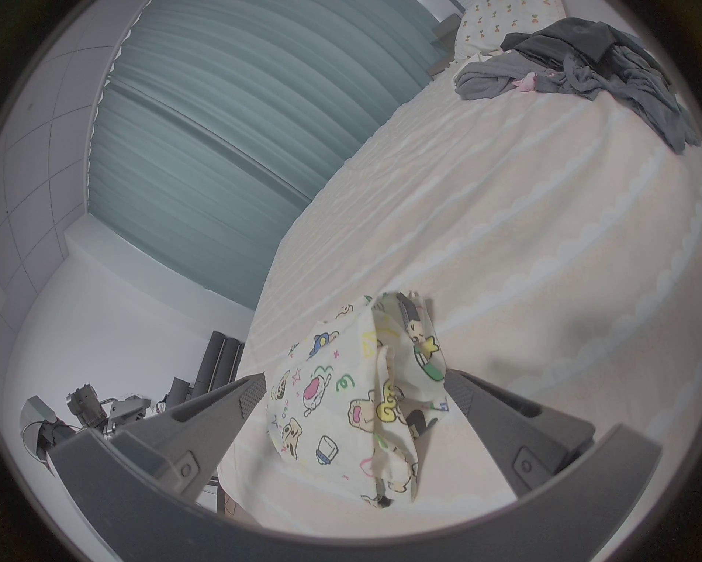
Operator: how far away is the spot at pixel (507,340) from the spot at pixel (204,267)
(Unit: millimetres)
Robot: approx. 2466 millimetres
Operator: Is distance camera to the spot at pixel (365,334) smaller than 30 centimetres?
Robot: yes
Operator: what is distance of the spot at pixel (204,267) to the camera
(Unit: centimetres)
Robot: approx. 182.1 centimetres
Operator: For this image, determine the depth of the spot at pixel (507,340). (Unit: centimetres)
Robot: approx. 11.7 centimetres
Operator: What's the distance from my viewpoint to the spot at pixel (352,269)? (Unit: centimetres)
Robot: approx. 35.4 centimetres
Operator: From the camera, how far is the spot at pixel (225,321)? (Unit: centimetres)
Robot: approx. 203.3 centimetres
